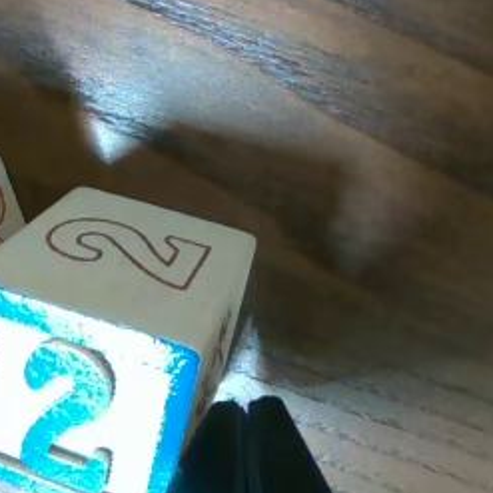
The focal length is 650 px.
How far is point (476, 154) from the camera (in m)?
0.083
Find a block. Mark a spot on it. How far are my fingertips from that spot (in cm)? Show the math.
Where the fingertips would meet: pixel (236, 448), depth ~ 9.5 cm
Block: pixel (94, 306), depth ~ 7.1 cm
Ahead = object depth - fingertip depth = 7.1 - 9.5 = -2.4 cm
Right of the fingertips ~ -1.5 cm
Down from the fingertips ~ -2.4 cm
Total distance = sqrt(ahead**2 + right**2 + down**2) = sqrt((-2.4)**2 + (-1.5)**2 + (-2.4)**2) = 3.7 cm
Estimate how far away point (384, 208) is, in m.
0.089
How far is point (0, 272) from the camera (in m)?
0.074
